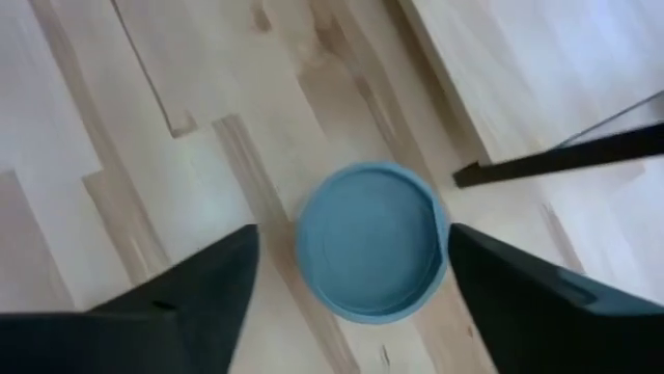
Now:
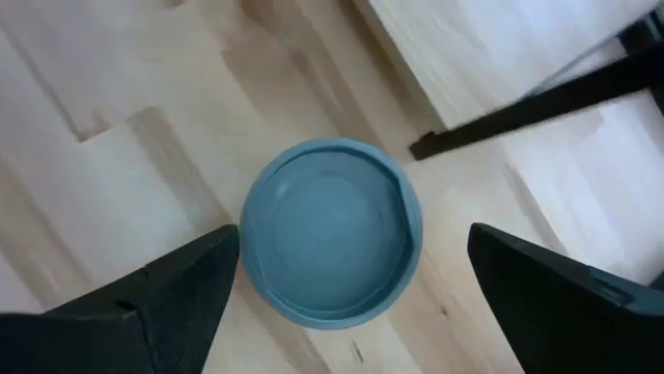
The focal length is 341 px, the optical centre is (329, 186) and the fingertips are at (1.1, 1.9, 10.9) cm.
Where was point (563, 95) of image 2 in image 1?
[602, 146]
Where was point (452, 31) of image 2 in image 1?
[503, 70]
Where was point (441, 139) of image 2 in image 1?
[485, 172]
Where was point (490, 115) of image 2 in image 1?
[532, 156]
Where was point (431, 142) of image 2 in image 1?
[472, 174]
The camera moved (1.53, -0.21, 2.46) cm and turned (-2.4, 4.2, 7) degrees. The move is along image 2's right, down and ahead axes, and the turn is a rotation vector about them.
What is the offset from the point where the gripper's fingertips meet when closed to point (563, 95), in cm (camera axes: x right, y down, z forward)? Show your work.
Same point in image 1: (602, 146)
Lens distortion: small
With the camera's turn undone = (602, 146) rotated by (2.4, -4.2, -7) degrees = (558, 104)
Shift in y = 104 - 95 = 9 px, too small to triangulate
Depth by eye ≈ 10.8 cm
Right of the camera = (x - centre x) · depth / focal length = (563 - 329) · 10.8 / 341 = 7.4 cm
Down from the camera = (y - centre y) · depth / focal length = (95 - 186) · 10.8 / 341 = -2.9 cm
Offset = (right, down, depth) - fingertips = (7.4, -2.9, 10.8) - (1.1, 1.9, 10.9) = (6.3, -4.8, -0.1) cm
Would the fingertips close on that exact spot? no
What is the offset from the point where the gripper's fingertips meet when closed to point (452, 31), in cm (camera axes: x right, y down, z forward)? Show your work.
Same point in image 1: (503, 70)
Lens distortion: small
With the camera's turn undone = (503, 70) rotated by (2.4, -4.2, -7) degrees = (459, 39)
Shift in y = 39 - 31 = 8 px, too small to triangulate
Depth by eye ≈ 17.5 cm
Right of the camera = (x - centre x) · depth / focal length = (452 - 329) · 17.5 / 341 = 6.3 cm
Down from the camera = (y - centre y) · depth / focal length = (31 - 186) · 17.5 / 341 = -8.0 cm
Offset = (right, down, depth) - fingertips = (6.3, -8.0, 17.5) - (1.1, 1.9, 10.9) = (5.2, -9.9, 6.6) cm
Would the fingertips close on that exact spot? no
